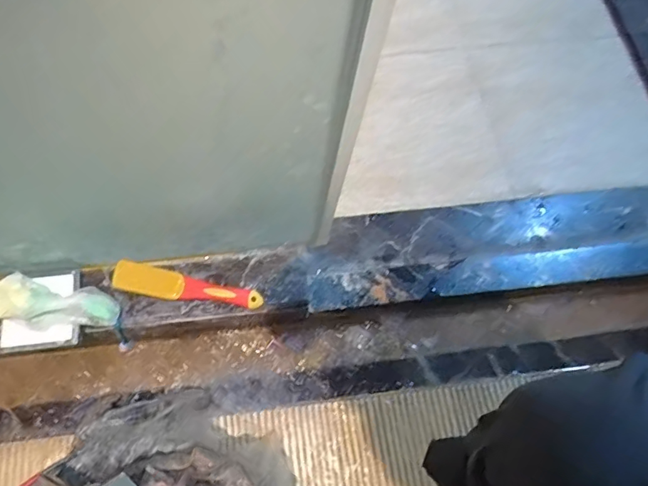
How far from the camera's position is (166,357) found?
63.0cm

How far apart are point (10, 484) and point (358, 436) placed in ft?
1.369

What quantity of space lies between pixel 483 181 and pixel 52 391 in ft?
2.142

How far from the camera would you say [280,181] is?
465mm

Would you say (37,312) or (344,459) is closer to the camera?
(37,312)

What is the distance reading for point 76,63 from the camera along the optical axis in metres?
0.440

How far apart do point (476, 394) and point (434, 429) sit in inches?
2.76

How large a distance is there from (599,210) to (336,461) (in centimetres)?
48.4

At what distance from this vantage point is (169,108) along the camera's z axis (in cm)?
43.4

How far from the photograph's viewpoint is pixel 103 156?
46.6 centimetres

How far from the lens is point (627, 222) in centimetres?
68.5

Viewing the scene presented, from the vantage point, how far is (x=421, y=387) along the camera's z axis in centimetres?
64.2

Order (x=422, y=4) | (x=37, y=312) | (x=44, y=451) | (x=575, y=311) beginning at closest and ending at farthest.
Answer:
1. (x=37, y=312)
2. (x=44, y=451)
3. (x=575, y=311)
4. (x=422, y=4)

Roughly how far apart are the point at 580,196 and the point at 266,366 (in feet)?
1.608

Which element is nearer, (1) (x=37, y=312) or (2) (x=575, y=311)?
(1) (x=37, y=312)

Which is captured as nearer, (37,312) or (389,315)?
(37,312)

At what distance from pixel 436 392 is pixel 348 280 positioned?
179 mm

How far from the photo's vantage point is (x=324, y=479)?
1.945ft

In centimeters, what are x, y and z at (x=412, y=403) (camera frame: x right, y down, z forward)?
(11.2, 20.4, 63.5)

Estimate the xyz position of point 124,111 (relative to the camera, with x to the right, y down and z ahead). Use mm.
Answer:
(-185, -123, 449)

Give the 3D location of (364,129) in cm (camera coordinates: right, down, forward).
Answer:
(5.9, -17.0, 74.6)

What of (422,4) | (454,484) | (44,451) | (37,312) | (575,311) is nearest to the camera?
(454,484)

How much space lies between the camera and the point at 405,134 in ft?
2.474
